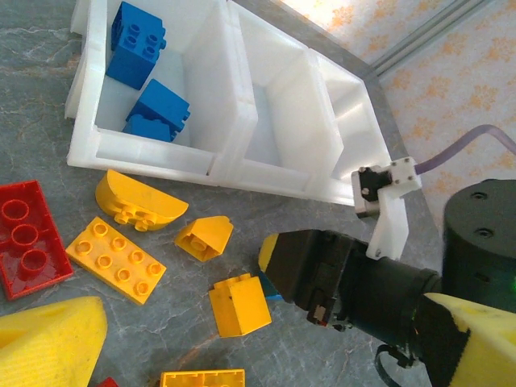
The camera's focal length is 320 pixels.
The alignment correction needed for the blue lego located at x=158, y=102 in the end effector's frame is 8.4 cm to the left and 2.6 cm up.
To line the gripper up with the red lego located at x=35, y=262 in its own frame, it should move 13.0 cm to the left and 4.4 cm down.
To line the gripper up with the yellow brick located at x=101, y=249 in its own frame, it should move 10.8 cm to the left and 5.7 cm down.
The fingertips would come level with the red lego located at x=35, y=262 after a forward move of 7.7 cm.
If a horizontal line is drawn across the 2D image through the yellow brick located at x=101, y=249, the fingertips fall below it.
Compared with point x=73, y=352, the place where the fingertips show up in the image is higher.
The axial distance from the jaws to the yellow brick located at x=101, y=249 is 10.8 cm.
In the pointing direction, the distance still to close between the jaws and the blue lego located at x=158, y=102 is 20.1 cm.
